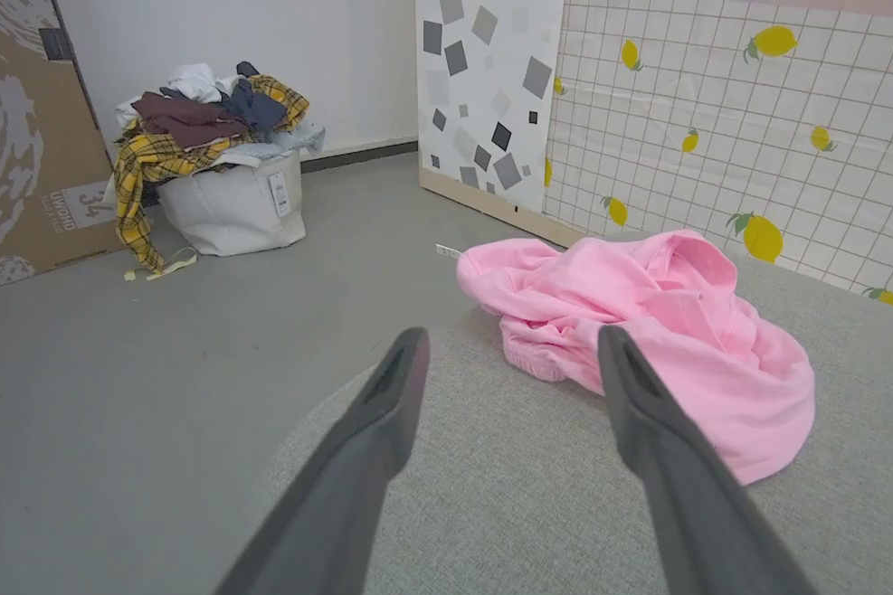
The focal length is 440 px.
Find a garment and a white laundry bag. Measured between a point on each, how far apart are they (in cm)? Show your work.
Garment: pixel (652, 317), depth: about 27.9 cm
White laundry bag: pixel (230, 203), depth: about 108.3 cm
Difference in the image plane: about 79.8 cm
Depth difference = 108.3 - 27.9 = 80.4 cm
Total distance = sqrt(difference in the image plane^2 + depth difference^2) = sqrt(79.8^2 + 80.4^2) = 113.3 cm
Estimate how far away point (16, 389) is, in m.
0.776
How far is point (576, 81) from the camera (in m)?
1.043
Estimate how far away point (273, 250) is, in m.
1.244
